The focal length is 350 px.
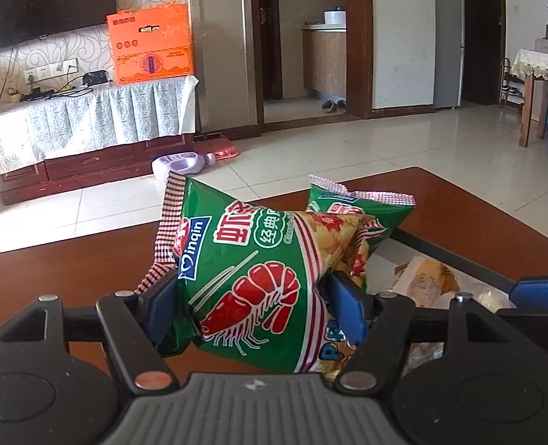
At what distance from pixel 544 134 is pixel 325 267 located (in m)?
3.566

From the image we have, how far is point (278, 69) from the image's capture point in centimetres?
346.4

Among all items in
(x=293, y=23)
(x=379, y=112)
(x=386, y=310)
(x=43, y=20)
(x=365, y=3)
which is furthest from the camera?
(x=293, y=23)

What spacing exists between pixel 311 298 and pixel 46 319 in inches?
3.64

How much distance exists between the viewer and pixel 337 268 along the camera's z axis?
0.477 ft

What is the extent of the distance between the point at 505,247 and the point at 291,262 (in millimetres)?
371

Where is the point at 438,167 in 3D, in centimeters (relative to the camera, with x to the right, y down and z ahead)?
(94.0, -29.6, 179.6)

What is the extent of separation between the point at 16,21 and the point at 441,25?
3.460 metres

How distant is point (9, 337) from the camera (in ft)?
0.223

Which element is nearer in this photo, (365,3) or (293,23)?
(365,3)

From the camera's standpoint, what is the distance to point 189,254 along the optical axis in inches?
5.42

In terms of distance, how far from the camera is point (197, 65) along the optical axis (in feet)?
6.477

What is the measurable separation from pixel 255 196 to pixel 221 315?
142.9 centimetres

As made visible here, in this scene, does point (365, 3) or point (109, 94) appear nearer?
point (109, 94)

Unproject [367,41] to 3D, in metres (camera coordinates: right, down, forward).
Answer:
(0.759, -1.413, 2.403)

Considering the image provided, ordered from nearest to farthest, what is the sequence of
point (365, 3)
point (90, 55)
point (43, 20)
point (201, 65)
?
1. point (43, 20)
2. point (90, 55)
3. point (201, 65)
4. point (365, 3)

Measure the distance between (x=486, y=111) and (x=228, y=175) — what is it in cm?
311.2

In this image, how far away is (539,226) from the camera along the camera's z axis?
122.6 cm

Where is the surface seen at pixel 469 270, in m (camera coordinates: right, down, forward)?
(0.182, 0.048, 0.283)

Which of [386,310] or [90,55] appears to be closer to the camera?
[386,310]

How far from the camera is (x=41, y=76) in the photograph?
63.37 inches

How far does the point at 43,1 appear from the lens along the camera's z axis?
1.335m

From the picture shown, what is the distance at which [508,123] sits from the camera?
9.153 feet
